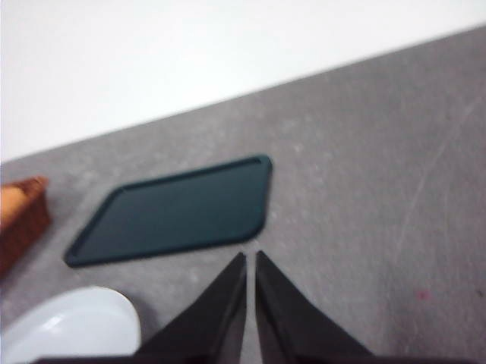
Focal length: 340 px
vertical gripper jog to the plate at x=88, y=320 in wrist frame - Down 17.6 cm
lateral correction for the plate at x=88, y=320 - Left
the plate at x=88, y=320 depth - 33.5 cm
